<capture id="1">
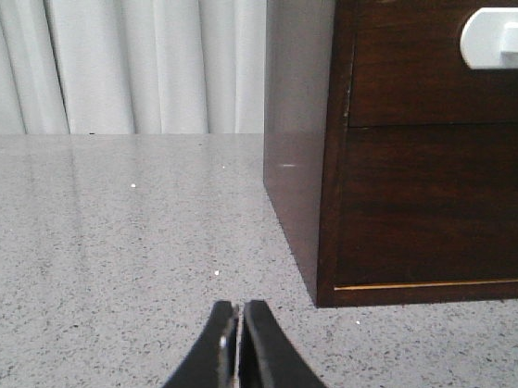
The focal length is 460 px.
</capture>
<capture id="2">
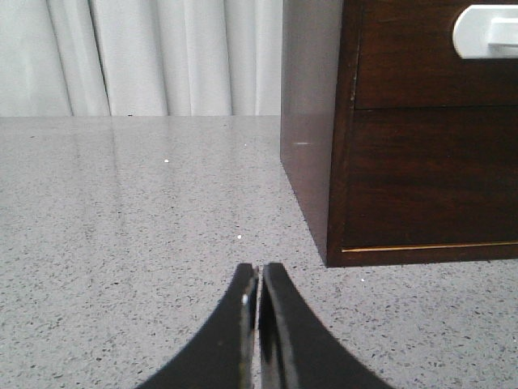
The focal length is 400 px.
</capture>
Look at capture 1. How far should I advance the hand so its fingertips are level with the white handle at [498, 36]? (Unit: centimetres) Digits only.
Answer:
15.2
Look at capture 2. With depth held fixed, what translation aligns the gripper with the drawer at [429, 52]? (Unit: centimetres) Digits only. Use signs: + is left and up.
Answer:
[-10.5, 5.8]
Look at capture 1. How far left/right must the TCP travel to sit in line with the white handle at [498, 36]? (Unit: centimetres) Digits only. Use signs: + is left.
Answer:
-13.5
